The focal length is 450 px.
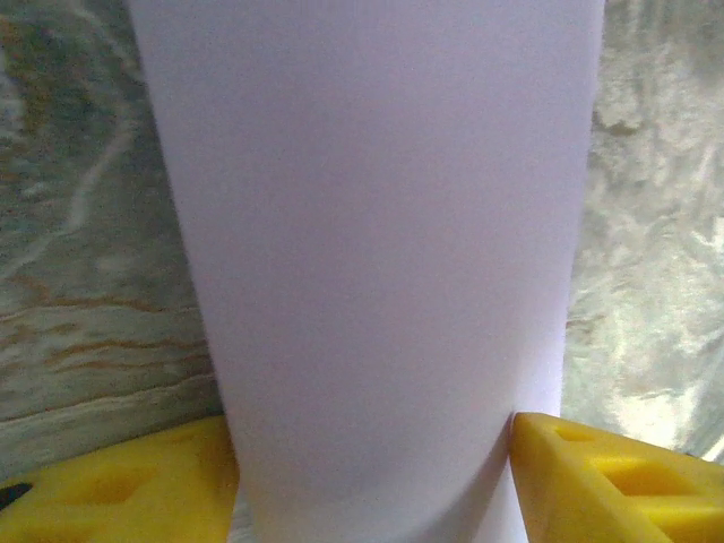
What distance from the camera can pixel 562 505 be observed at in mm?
70

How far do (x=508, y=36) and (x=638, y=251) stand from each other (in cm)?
14.9

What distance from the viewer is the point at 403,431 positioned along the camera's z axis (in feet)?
0.287

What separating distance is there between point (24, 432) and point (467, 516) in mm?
88

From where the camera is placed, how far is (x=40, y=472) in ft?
0.223

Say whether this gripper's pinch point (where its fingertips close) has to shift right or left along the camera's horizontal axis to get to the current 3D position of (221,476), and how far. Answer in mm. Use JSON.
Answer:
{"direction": "left", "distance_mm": 29}

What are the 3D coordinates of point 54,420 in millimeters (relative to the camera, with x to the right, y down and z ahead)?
(-52, 25, 73)

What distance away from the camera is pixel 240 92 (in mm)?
65

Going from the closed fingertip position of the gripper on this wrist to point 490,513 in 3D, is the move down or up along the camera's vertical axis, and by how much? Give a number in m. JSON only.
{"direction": "down", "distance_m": 0.021}

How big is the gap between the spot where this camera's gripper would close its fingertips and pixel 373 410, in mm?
13

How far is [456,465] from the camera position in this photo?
0.311 ft

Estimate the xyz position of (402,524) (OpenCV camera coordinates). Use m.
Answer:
(0.007, 0.054, 0.094)

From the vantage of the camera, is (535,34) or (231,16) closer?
(231,16)

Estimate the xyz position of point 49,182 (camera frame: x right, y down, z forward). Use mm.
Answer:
(-45, -13, 63)

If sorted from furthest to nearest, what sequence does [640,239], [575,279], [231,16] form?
[640,239] → [575,279] → [231,16]

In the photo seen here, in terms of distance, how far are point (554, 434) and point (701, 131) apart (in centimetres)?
18.4

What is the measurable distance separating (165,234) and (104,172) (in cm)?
1.3

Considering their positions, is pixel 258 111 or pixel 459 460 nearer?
pixel 258 111

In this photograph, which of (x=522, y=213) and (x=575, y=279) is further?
(x=575, y=279)

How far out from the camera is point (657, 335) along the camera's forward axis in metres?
0.241

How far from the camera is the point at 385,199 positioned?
2.95 inches

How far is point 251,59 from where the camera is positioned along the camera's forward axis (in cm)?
6.4

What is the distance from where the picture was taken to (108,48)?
6.2cm

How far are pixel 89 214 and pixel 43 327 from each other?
0.75 inches

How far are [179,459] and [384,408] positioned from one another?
0.120 feet

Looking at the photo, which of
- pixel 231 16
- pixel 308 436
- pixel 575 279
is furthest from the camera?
pixel 575 279

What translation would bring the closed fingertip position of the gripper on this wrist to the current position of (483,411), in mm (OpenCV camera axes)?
(24, -5, 3)
